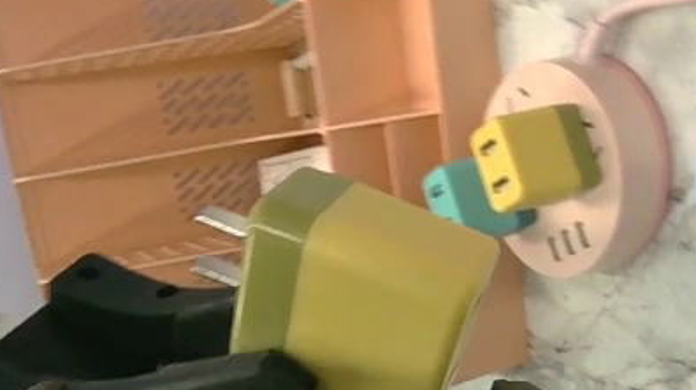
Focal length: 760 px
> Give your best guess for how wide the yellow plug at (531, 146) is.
0.051 metres
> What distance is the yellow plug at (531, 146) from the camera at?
0.333 metres
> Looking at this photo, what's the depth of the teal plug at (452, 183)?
0.381 metres
